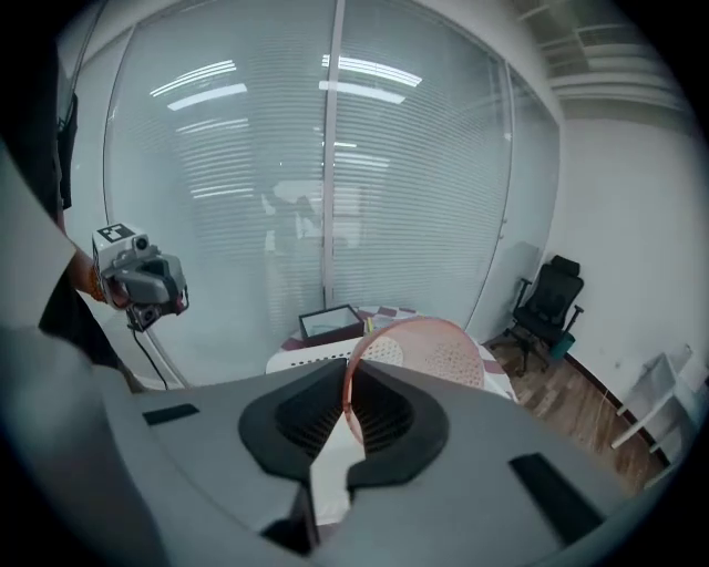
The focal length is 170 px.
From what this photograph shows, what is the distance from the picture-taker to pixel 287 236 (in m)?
0.636

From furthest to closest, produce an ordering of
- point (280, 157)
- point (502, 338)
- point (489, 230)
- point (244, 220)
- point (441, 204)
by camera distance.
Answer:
1. point (502, 338)
2. point (489, 230)
3. point (441, 204)
4. point (244, 220)
5. point (280, 157)

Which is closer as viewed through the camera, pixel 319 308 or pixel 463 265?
pixel 319 308

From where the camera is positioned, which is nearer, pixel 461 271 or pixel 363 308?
pixel 363 308

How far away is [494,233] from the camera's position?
89.1 cm

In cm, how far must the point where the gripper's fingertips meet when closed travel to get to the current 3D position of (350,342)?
23.8

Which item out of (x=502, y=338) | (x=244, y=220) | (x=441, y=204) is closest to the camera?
(x=244, y=220)

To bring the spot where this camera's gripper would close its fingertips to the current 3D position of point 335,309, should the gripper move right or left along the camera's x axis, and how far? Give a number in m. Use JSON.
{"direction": "left", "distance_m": 0.063}

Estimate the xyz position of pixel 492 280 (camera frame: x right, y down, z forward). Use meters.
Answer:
(1.090, 0.001, 1.090)

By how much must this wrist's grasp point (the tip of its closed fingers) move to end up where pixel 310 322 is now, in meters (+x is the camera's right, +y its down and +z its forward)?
(-0.148, 0.103, 0.491)

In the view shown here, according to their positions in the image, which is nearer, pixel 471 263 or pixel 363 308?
pixel 363 308

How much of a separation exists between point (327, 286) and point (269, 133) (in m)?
0.661

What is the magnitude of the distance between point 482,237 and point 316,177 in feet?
3.294

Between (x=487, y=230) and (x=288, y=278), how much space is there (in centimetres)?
118.6

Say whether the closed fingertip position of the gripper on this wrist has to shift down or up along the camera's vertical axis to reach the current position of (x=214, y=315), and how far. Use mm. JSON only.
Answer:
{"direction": "down", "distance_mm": 116}

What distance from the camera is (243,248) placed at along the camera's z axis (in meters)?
0.607

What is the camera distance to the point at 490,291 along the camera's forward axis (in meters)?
1.143

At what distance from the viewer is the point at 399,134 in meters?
0.545

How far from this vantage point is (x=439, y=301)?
39.68 inches

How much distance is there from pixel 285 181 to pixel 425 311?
102.8 centimetres

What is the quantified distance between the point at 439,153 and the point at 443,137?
85mm

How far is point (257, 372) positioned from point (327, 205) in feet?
3.432

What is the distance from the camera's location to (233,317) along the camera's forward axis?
2.334ft

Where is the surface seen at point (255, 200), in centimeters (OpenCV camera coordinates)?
(-36.7, -30.0, 54.6)

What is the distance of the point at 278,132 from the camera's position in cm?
45.7

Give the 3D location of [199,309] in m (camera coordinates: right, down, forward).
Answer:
(-0.745, 0.141, 0.645)

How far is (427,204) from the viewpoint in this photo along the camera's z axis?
707mm
